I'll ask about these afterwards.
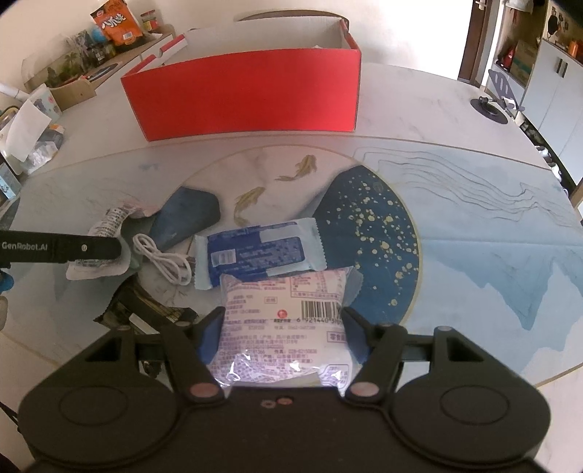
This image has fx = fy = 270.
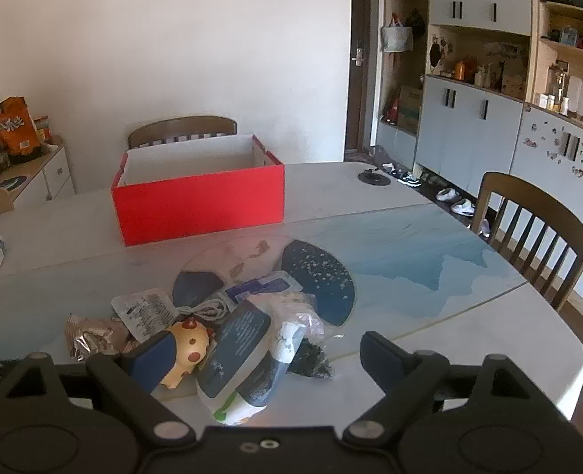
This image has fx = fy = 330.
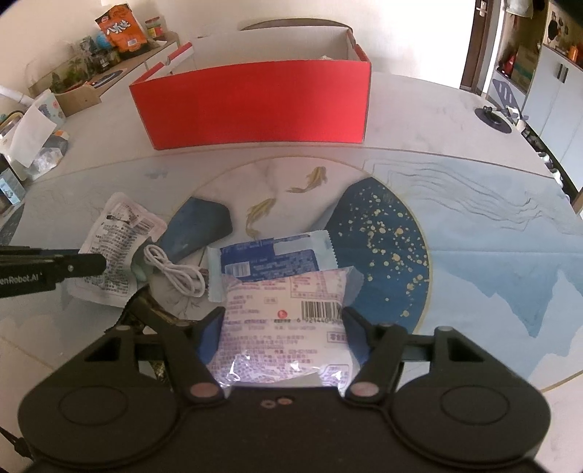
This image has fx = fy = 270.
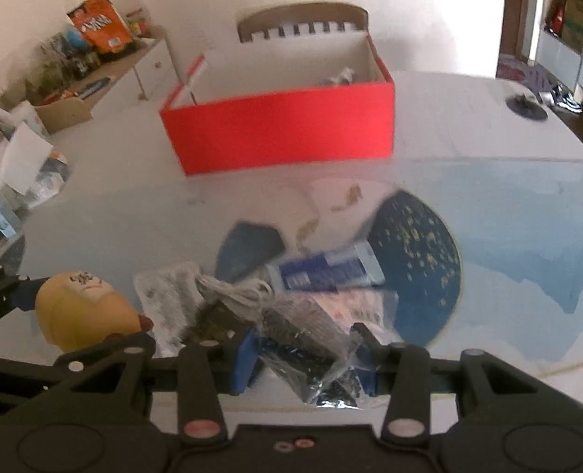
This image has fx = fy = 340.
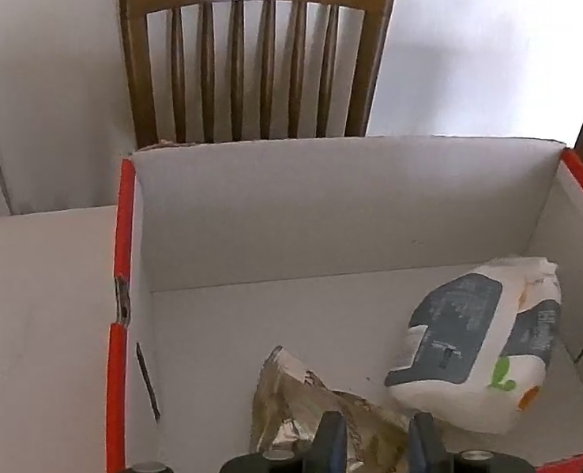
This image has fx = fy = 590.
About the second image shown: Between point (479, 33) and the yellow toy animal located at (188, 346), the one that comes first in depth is the yellow toy animal located at (188, 346).
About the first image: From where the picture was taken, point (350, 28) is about 82.0 cm away.
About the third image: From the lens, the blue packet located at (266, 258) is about 20.7 cm away.
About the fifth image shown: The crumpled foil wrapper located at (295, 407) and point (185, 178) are 14.3 cm apart.
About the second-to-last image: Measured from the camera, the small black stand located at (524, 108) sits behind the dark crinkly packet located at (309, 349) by 36.2 cm.
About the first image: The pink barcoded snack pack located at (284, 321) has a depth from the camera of 12.0 cm.
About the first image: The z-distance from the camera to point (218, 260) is 20.2 cm.
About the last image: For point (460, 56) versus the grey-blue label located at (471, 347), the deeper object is point (460, 56).
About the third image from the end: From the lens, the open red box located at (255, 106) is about 27.2 cm away.
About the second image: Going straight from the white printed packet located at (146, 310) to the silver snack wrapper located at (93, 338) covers 7.6 cm.
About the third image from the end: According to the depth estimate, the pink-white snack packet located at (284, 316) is 12.1 cm from the camera.
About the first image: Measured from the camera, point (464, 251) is 20.6 cm away.
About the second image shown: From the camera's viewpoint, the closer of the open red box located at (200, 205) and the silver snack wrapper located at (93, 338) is the silver snack wrapper.
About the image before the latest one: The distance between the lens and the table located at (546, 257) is 29.4 cm.
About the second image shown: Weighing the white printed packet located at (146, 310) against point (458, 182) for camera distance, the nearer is the white printed packet located at (146, 310).
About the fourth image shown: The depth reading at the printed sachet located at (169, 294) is 31.0 cm.
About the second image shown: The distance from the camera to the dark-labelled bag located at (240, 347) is 27.0 cm.
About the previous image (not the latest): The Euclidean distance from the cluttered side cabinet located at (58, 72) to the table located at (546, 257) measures 127.1 cm.
